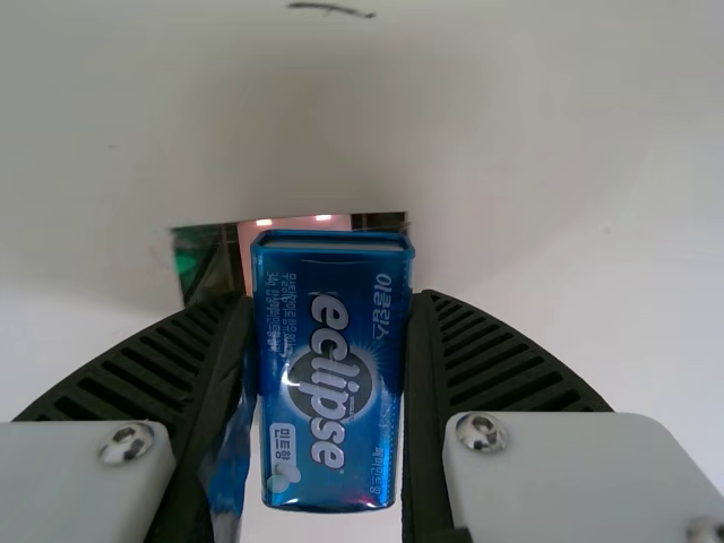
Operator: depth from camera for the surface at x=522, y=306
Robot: 5.8 inches
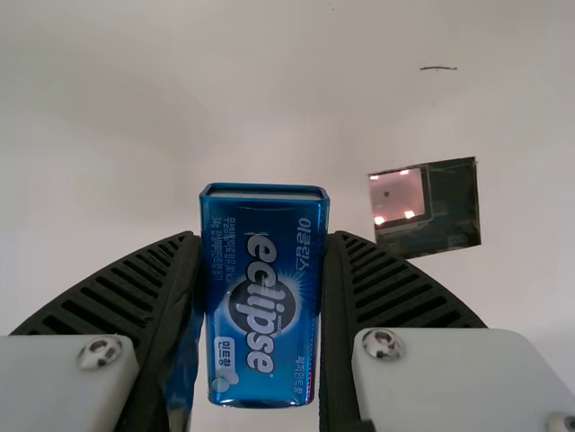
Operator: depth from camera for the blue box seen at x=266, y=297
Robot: 4.4 inches
